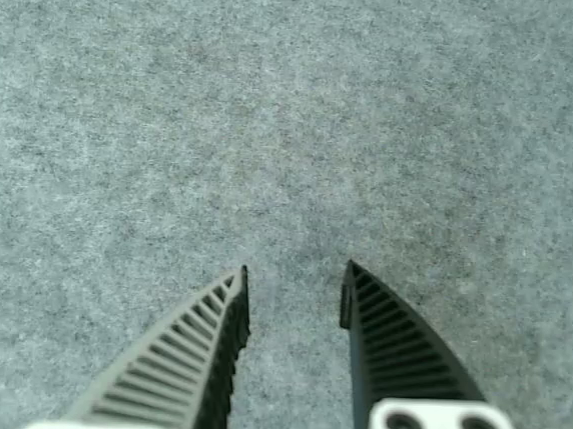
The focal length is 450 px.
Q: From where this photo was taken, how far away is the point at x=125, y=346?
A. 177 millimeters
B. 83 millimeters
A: A
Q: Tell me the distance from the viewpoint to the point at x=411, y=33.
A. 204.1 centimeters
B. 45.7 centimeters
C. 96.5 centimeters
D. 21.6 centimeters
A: D
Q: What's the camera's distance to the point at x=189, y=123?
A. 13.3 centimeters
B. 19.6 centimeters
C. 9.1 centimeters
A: B
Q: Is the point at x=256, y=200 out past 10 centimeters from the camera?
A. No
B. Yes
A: B
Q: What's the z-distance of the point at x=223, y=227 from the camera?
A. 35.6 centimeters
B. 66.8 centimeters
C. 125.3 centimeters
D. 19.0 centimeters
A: D
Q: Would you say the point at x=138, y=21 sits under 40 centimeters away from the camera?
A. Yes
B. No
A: A
